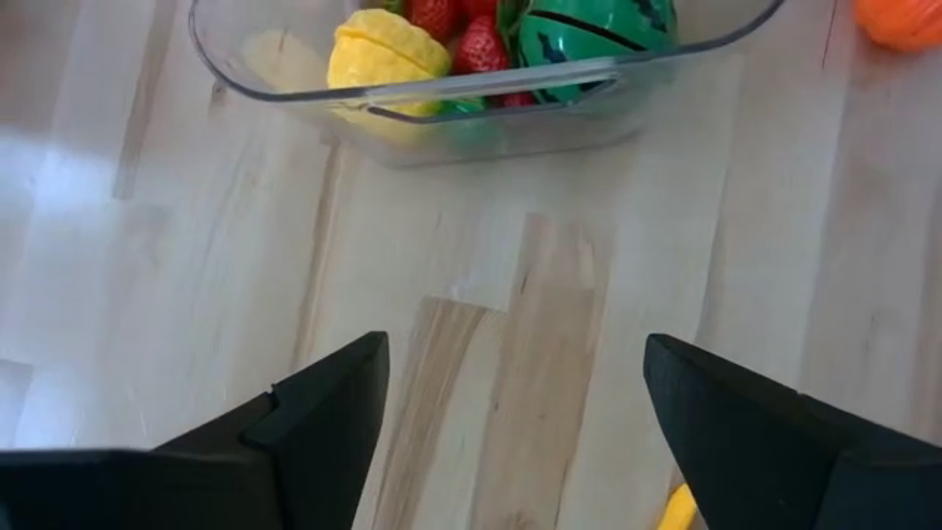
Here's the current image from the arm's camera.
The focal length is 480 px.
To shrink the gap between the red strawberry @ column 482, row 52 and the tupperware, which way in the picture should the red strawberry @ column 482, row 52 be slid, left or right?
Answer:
left
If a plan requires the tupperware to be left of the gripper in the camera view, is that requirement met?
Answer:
yes
